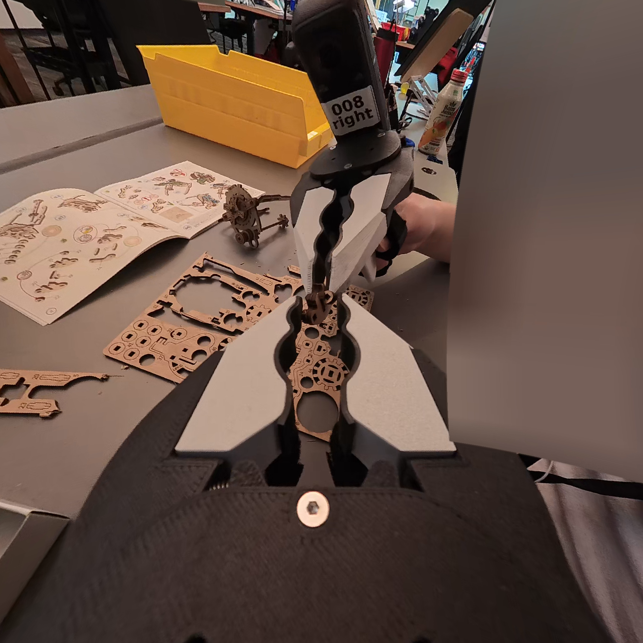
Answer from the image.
Find the distance between the surface at (385, 201) and the camera. -> Approx. 6.7 inches
Find the distance between the surface at (247, 226) and the camera. -> Approx. 11.9 inches
Find the distance between the surface at (4, 360) and the camera. -> Approx. 7.3 inches
Find the distance between the surface at (245, 57) and the camera. -> Approx. 21.6 inches
Find the distance between the surface at (311, 285) and the camera. -> Approx. 6.2 inches
Find the distance between the surface at (16, 610) and the camera. -> Approx. 4.6 inches
